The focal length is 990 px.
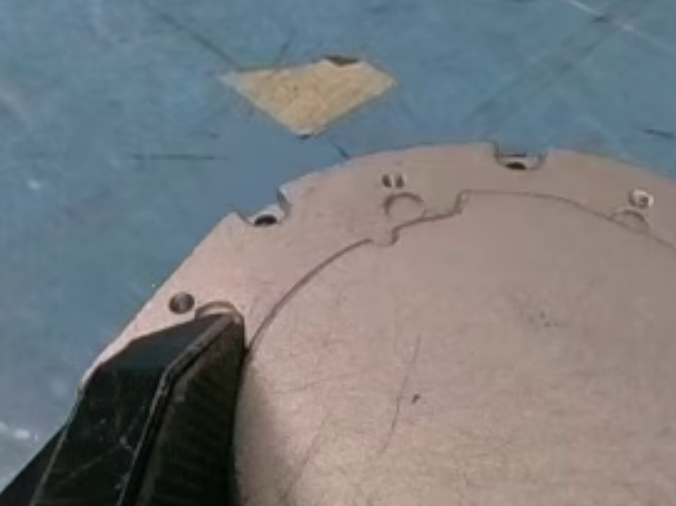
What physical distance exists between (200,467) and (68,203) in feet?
0.364

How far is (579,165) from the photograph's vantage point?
0.124 metres

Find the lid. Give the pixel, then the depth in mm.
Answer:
(505,444), 93 mm

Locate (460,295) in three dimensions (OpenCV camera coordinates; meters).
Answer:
(0.013, 0.005, 0.106)

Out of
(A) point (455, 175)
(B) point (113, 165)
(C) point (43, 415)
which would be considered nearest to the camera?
(A) point (455, 175)

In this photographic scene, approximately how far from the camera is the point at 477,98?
19.4 cm

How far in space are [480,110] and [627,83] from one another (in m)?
0.030

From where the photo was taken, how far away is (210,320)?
0.100 metres

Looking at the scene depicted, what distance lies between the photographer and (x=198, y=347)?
9.2 centimetres

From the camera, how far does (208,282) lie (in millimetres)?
113

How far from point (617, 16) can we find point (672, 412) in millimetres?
133

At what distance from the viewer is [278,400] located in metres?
0.098

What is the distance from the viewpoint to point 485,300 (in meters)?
0.105

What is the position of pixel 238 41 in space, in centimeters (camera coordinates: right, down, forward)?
(-2.1, -4.6, 21.3)

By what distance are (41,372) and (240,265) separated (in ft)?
0.208

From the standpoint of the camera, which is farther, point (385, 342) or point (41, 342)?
point (41, 342)

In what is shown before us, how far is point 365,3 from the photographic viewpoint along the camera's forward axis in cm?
21.8

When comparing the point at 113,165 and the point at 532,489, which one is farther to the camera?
the point at 113,165
